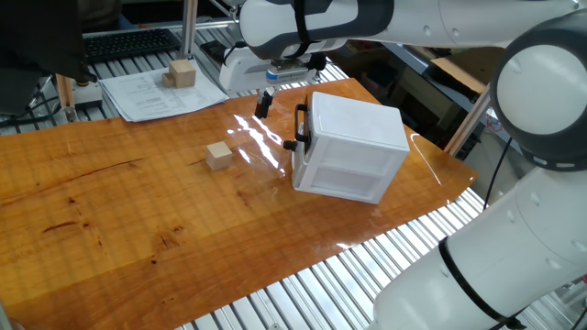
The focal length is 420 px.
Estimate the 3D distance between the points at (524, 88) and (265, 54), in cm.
36.8
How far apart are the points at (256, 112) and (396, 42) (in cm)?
43.5
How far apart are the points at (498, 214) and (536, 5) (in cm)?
20.6
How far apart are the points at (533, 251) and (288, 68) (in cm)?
53.8
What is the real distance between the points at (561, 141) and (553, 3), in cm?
12.7
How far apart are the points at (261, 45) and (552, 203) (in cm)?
40.3
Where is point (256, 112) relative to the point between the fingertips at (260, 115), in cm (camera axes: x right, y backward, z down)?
-0.9, 1.0, -0.6
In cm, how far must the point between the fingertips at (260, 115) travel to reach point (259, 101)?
4.7
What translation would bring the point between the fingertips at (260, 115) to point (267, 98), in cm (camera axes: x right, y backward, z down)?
1.6, 4.1, -3.0
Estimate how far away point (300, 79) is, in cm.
83.6
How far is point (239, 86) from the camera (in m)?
0.762
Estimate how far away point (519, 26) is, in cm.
38.1
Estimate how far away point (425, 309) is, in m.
0.478
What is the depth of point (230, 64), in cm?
72.8
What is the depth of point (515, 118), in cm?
33.3
